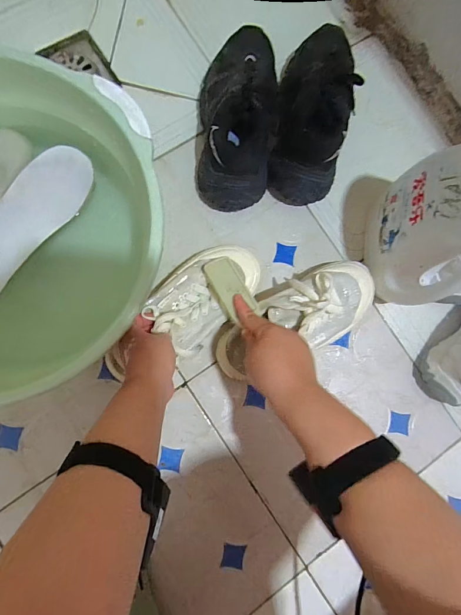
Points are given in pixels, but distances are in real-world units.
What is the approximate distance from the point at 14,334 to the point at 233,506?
0.365 meters

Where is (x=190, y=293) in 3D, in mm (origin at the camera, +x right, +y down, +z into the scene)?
(-54, -19, 466)

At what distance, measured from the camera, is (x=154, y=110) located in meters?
0.524

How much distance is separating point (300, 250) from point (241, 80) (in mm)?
239

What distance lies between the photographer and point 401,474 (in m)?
0.267

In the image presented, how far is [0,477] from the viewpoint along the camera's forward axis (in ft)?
1.437

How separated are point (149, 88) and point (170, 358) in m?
0.431

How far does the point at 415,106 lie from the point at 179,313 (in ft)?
1.737

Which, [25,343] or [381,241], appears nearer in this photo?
[25,343]

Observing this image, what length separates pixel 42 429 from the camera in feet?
1.500

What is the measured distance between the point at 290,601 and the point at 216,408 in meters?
0.277

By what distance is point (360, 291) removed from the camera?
474 mm

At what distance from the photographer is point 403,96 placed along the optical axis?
0.574 metres

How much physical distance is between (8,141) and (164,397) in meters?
0.366

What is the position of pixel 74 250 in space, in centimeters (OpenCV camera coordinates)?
(-20.6, -7.5, 45.3)

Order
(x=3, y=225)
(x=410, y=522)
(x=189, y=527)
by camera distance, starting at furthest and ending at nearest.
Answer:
(x=189, y=527), (x=3, y=225), (x=410, y=522)

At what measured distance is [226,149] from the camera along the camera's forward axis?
439mm

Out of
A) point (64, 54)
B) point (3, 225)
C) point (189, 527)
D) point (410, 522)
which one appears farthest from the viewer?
point (64, 54)

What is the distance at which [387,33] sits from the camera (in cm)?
57.5

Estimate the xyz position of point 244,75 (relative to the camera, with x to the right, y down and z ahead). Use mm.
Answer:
(19, -298, 441)

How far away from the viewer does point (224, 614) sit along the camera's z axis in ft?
1.503

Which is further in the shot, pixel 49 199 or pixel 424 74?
pixel 424 74

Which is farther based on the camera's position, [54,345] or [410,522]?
[54,345]
